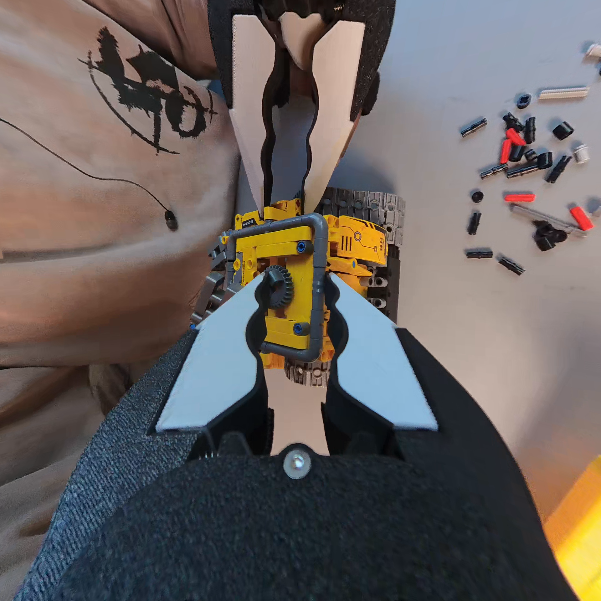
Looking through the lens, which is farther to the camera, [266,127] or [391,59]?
[391,59]

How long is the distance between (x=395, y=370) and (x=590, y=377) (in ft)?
0.576

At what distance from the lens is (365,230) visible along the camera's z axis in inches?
6.26

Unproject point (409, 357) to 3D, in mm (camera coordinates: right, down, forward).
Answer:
(35, 19, 82)

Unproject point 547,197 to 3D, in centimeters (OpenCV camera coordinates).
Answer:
(16.7, -7.0, 17.1)

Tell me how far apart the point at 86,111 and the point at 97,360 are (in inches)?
11.02

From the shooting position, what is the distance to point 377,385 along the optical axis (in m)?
0.073

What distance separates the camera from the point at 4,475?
0.802 feet

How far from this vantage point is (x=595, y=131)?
6.20 inches

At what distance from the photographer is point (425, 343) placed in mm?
217

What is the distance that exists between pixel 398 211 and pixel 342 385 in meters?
0.168

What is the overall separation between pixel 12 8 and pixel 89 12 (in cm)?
6.1

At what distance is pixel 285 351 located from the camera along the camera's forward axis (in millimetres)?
151

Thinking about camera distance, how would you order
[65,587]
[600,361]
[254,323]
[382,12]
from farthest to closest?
[600,361] > [382,12] > [254,323] > [65,587]

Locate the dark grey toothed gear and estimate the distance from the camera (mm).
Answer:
(279, 285), 156 mm

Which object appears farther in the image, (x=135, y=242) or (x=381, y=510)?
(x=135, y=242)

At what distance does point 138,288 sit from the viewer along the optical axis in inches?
11.94

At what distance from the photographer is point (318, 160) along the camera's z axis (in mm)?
153
